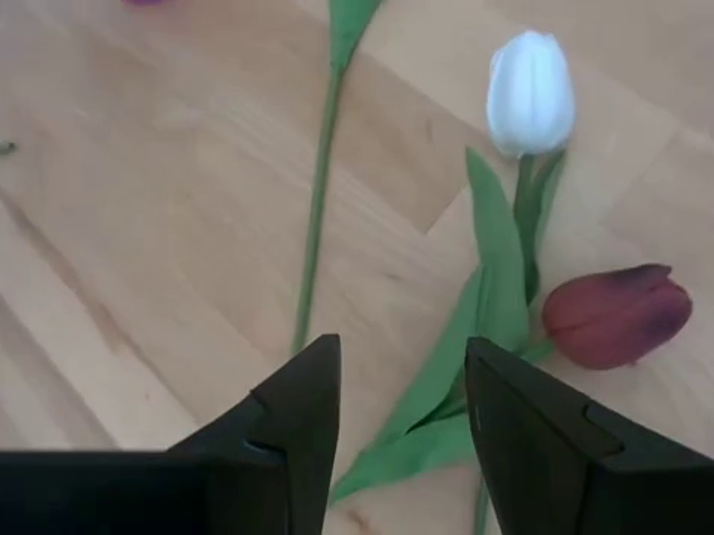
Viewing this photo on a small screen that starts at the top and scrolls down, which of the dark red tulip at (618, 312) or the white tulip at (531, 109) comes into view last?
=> the dark red tulip
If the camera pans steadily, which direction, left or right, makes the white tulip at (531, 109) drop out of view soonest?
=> left
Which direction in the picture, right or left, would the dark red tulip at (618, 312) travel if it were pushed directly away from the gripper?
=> right
